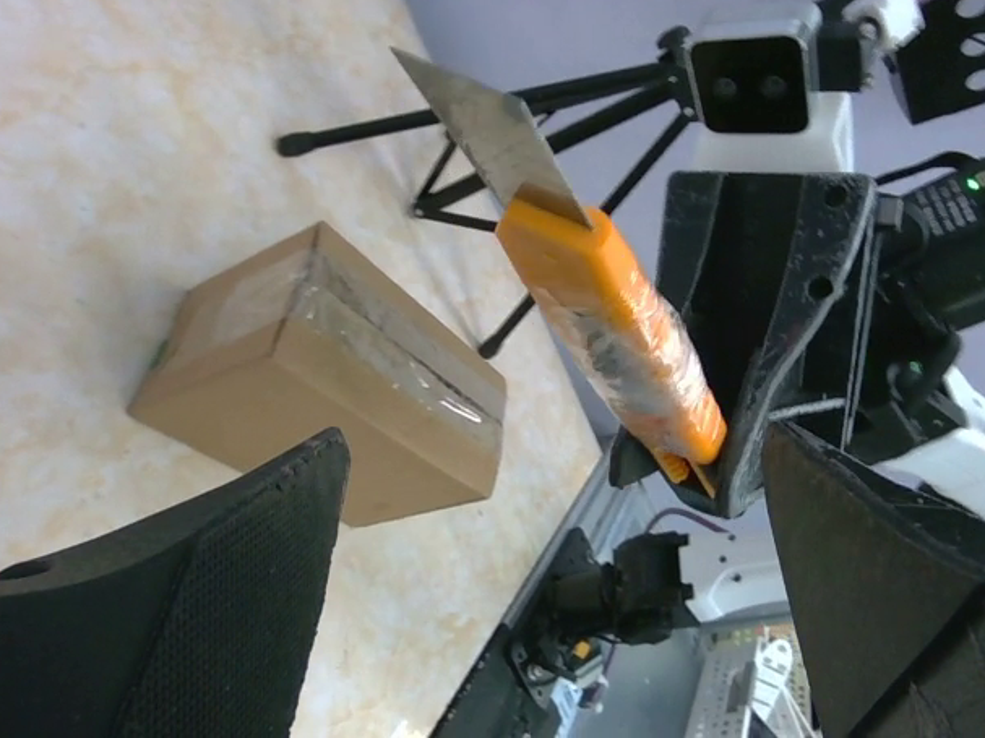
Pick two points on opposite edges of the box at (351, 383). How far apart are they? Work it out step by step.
Actual size ≈ 21.3 cm
Opposite edges: (186, 299), (498, 459)
Size in pixels = √((498 - 186)² + (459 - 299)²) = 351 px
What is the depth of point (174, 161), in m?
0.456
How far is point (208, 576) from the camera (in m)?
0.087
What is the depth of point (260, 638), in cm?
10.3
